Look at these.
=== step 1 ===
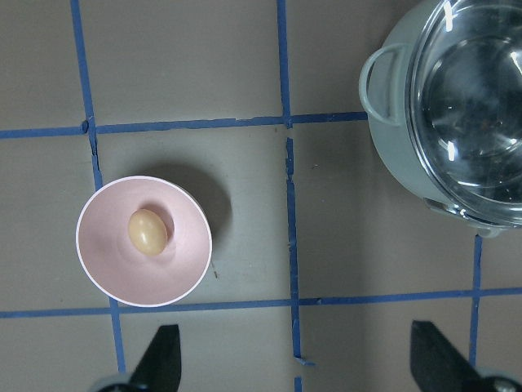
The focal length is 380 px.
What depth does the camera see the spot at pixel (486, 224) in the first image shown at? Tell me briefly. 35.7 cm, roughly.
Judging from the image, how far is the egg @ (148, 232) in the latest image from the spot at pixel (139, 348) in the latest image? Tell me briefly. 18.3 cm or so.
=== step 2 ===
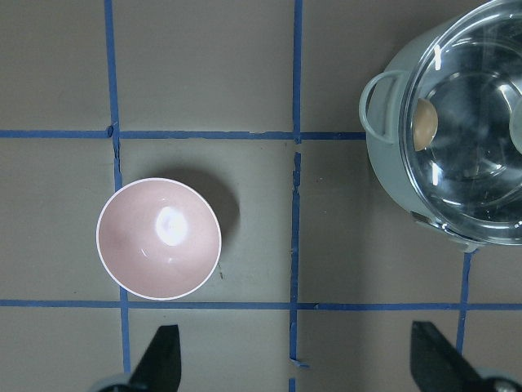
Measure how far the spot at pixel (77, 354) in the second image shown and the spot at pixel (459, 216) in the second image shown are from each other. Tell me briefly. Estimated: 53.9 cm.
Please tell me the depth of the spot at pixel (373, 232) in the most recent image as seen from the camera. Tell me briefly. Maybe 51.8 cm.
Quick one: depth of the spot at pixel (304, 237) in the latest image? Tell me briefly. It's about 52.0 cm away.
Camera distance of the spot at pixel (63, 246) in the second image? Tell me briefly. Estimated at 52.2 cm.
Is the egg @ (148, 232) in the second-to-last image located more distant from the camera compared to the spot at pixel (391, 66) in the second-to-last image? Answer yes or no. Yes.
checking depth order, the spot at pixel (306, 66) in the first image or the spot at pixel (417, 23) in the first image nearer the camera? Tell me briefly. the spot at pixel (417, 23) in the first image
